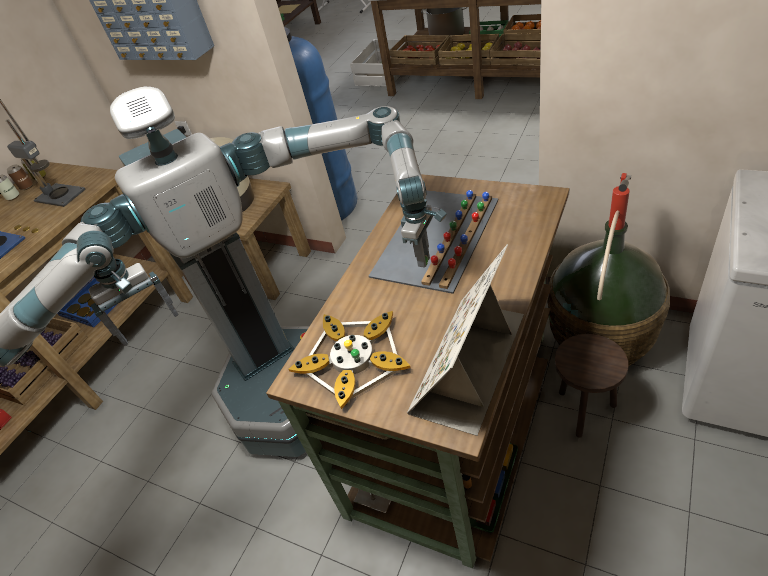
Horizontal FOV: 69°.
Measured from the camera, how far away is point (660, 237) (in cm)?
236.0

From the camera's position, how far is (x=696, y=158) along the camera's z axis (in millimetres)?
2063

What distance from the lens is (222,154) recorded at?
1.684 m

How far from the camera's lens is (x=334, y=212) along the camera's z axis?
325.3cm

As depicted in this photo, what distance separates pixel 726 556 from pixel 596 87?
5.498 ft

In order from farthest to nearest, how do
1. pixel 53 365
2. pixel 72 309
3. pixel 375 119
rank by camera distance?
pixel 72 309
pixel 53 365
pixel 375 119

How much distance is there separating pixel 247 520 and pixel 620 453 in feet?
4.935

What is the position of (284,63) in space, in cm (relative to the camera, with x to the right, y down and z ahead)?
(-46.6, -105.1, 260.7)

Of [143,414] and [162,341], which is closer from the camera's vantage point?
[143,414]

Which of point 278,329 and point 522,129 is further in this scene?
point 522,129

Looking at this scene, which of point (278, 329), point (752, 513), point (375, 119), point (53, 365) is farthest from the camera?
point (53, 365)

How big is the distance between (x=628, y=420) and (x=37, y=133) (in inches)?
123.68

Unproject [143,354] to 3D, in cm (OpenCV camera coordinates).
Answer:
(-131.0, 36.2, 303.3)

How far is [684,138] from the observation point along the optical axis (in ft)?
6.658

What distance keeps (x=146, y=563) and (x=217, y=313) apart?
1.031m

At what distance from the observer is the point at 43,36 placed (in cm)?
281.4

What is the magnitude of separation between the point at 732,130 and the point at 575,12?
688 millimetres

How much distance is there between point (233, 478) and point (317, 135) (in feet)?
4.998

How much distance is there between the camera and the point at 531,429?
2307mm

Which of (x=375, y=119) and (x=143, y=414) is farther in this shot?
(x=143, y=414)

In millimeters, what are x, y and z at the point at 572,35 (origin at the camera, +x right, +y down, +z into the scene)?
(656, -879, 1937)

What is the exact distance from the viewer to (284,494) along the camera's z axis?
7.548 ft

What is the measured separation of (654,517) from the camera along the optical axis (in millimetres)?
1981
